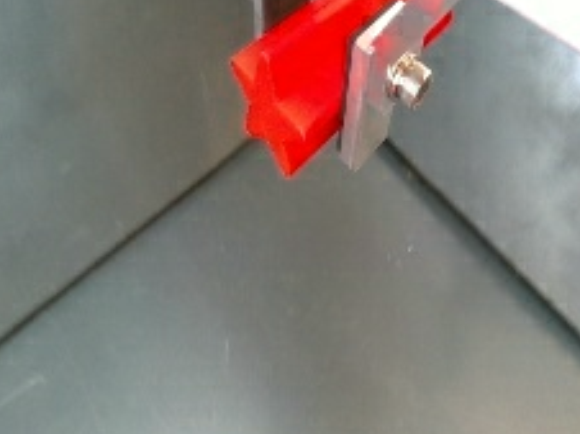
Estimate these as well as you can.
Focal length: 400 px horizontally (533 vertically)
Question: What's the depth of the small screw at (409, 80) in this frame?
Answer: 4.4 inches

Question: The small screw at (409, 80): how wide?
Answer: 0.4 inches

